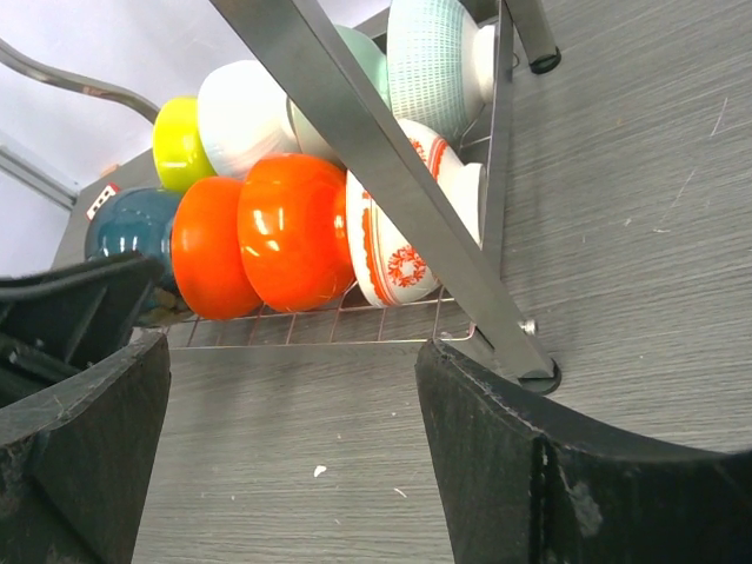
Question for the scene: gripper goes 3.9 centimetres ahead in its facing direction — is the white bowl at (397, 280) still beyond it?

yep

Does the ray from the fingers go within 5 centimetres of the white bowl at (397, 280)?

nope

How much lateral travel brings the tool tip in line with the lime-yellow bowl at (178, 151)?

left by 10.3 centimetres

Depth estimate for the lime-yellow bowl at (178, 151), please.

44.0 centimetres

